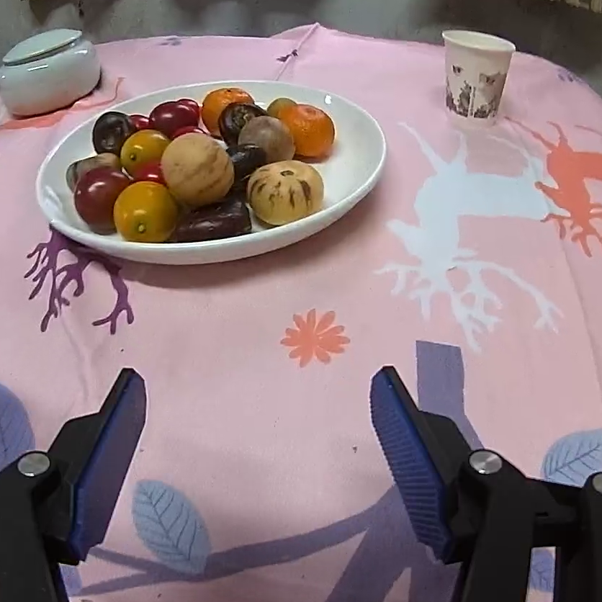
1. Answer farther or closer: relative to the camera, which way must the brown fruit at x=196, y=165 move to reach the white jar?
farther
2. Moving the yellow fruit at x=284, y=191 horizontally to reach the paper cup: right or left?
right
3. If the robot picked up the white jar, which horizontal direction would it need to carry it to reach the yellow fruit at x=284, y=191?
right
4. Is the paper cup sitting left or right of the brown fruit at x=196, y=165 in the photo?
right
5. Taking the brown fruit at x=196, y=165 as the starting point, is the paper cup up or down in the frame?
up
